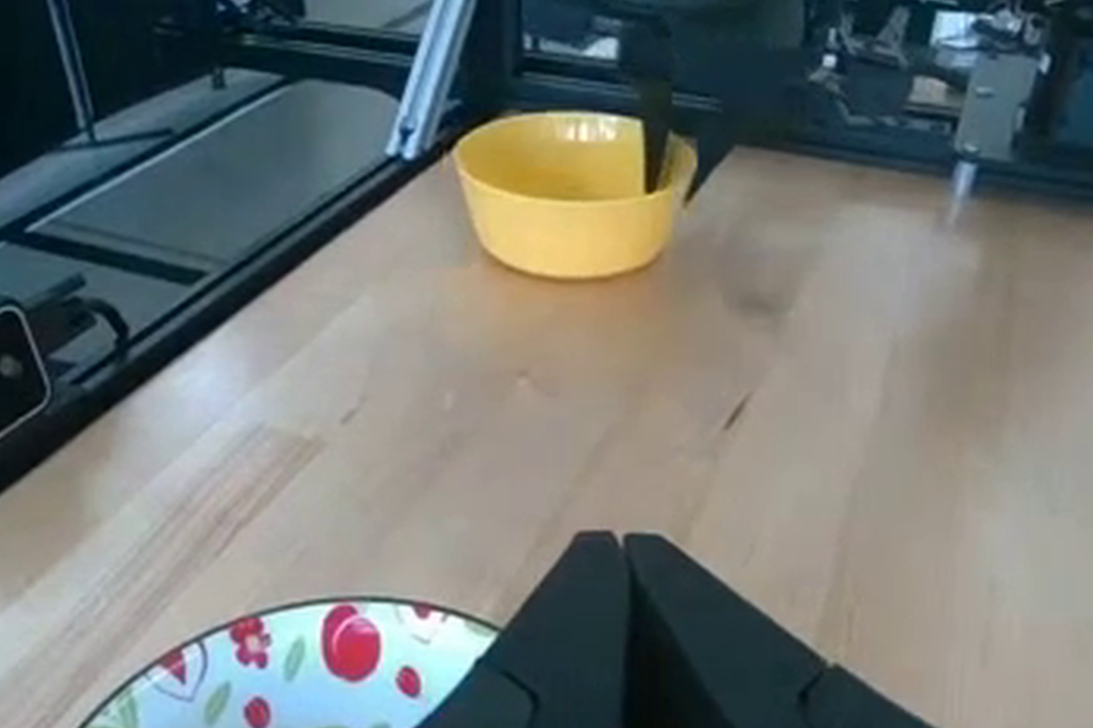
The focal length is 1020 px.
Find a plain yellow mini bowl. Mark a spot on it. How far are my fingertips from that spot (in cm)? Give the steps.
Where the fingertips would meet: at (615, 596), depth ≈ 10.9 cm
Plain yellow mini bowl: at (566, 214), depth ≈ 49.2 cm
Forward = object depth − fingertip depth = 49.2 − 10.9 = 38.3 cm
Right of the fingertips ≈ 1.4 cm
Down from the fingertips ≈ -11.8 cm
Straight-line distance = √(forward² + right² + down²) = √(38.3² + 1.4² + (-11.8)²) = 40.1 cm
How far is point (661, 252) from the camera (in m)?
0.554
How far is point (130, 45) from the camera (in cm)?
293.2
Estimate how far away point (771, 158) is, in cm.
67.8
